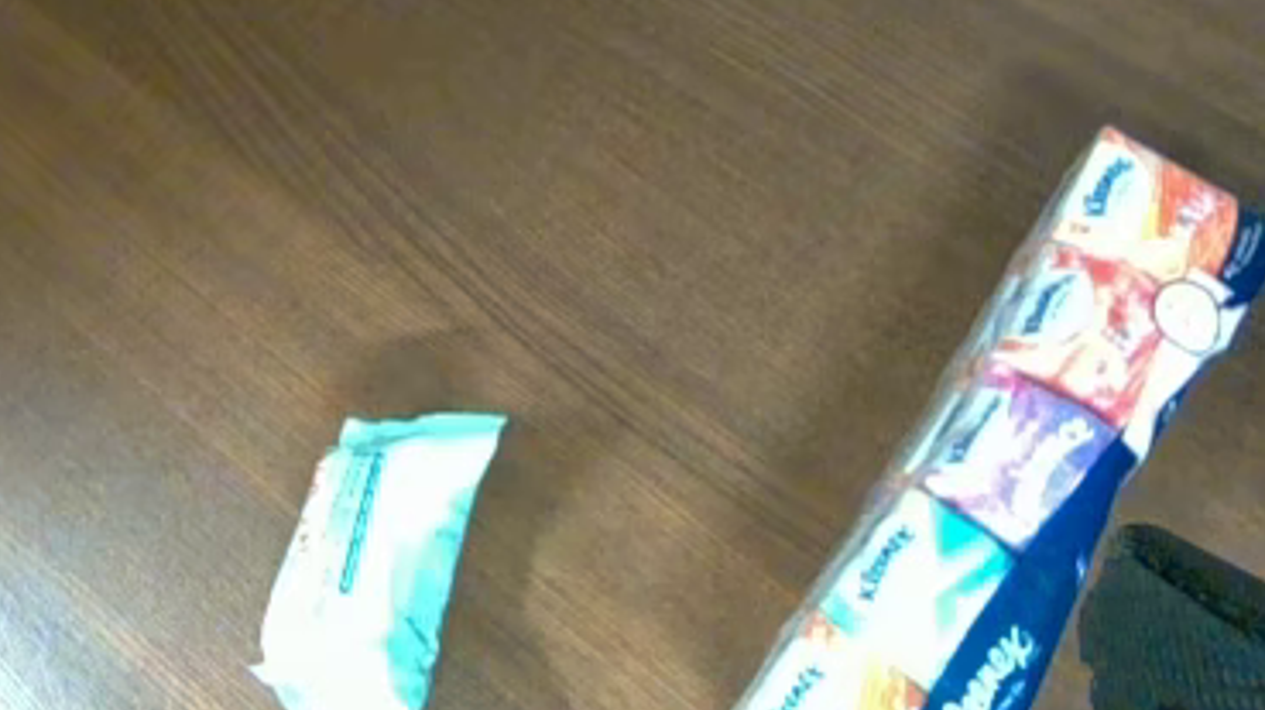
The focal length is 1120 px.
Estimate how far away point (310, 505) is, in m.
0.408
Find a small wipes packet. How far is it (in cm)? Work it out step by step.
Location: (375, 553)
Edges: (289, 554), (448, 598)
Span in the image = sqrt((448 - 289)**2 + (598 - 554)**2) = 165 px
Physical span ~ 5.9 cm
Depth = focal length * physical span / span in the image = 1120 * 5.9 / 165 = 40.0 cm
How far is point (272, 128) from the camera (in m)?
0.512
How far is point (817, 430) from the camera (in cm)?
43.9
